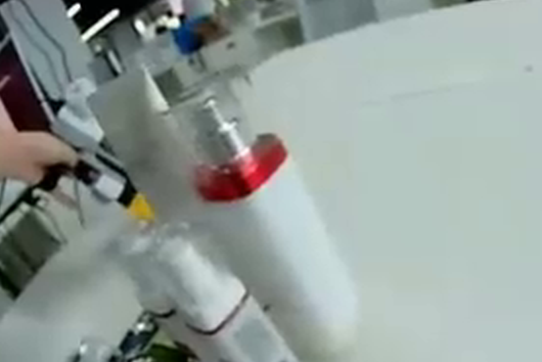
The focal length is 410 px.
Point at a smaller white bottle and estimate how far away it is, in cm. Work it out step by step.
Position in the image: (235, 335)
Edge pixels: (195, 341), (252, 299)
Size in pixels = sqrt((252 - 195)^2 + (341 - 299)^2) = 71 px
True size: about 3.2 cm
Depth = focal length * true size / size in pixels = 410 * 3.2 / 71 = 18.5 cm
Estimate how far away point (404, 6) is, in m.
1.99
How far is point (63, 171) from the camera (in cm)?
44.0
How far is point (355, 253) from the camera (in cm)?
30.3
